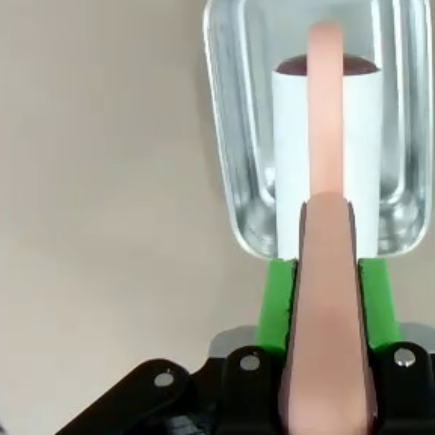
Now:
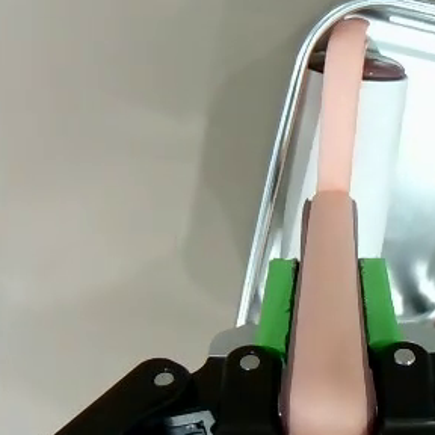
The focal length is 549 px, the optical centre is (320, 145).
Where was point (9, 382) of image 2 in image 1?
[116, 324]
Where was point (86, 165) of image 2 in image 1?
[127, 137]
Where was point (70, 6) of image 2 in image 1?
[90, 39]
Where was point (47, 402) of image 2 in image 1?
[146, 334]
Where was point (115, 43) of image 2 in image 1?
[122, 53]
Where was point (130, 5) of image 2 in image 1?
[124, 28]
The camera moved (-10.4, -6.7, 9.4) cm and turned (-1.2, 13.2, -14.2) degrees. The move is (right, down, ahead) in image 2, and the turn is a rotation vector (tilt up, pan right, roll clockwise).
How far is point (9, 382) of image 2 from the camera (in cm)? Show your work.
In image 1: (116, 324)
Lens distortion: too large to triangulate
Depth by eye ≈ 29.5 cm
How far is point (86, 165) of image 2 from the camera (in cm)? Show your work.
In image 1: (127, 137)
Lens distortion: too large to triangulate
Depth by eye ≈ 24.4 cm
